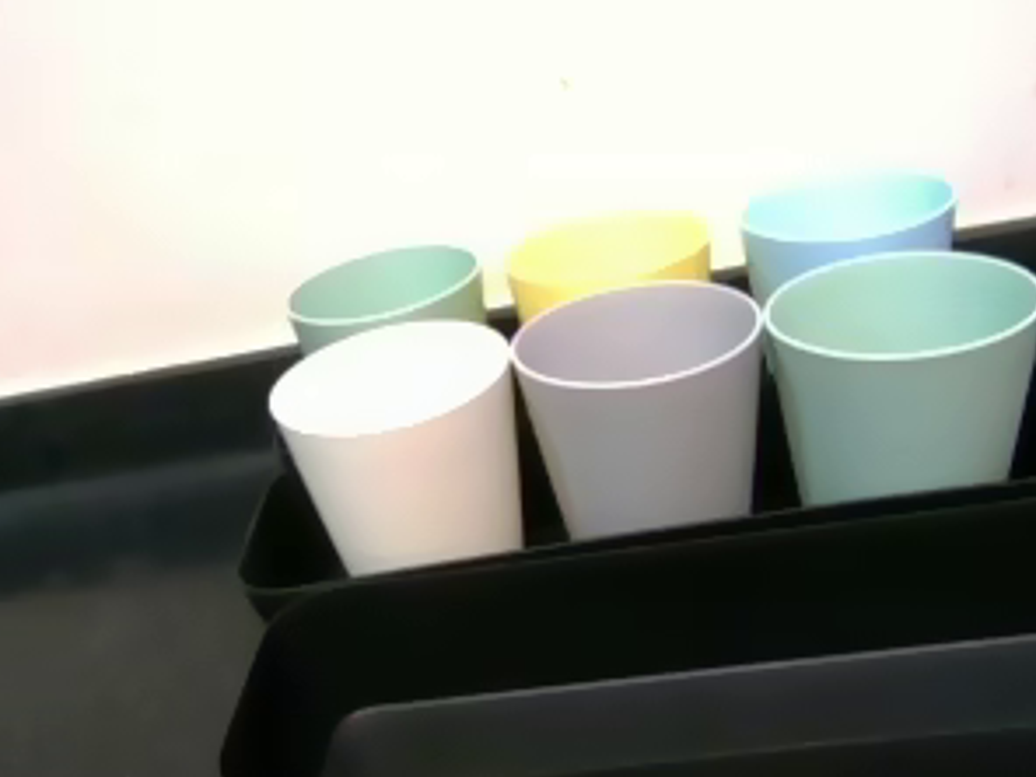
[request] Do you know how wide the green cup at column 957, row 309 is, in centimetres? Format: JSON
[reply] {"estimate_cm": 7.0}
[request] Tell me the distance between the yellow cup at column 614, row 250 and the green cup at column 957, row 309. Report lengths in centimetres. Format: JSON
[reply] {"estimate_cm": 13.4}
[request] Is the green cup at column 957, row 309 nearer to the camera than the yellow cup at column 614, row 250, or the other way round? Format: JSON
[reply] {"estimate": "green cup"}
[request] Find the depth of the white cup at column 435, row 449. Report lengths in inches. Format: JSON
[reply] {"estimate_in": 13.1}
